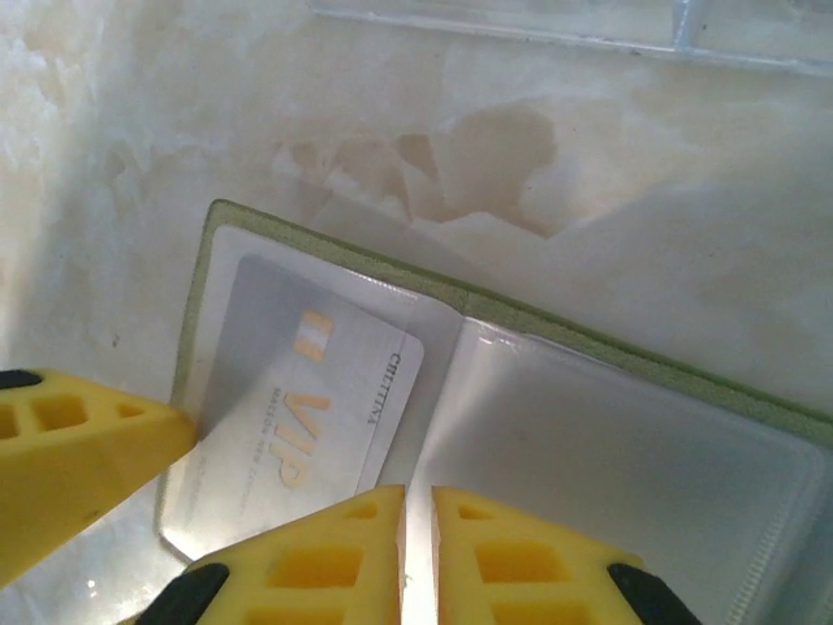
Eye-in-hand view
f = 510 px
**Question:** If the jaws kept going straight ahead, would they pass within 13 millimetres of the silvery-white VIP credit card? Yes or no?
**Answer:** No.

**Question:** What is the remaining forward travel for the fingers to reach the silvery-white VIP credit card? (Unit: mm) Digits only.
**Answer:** 37

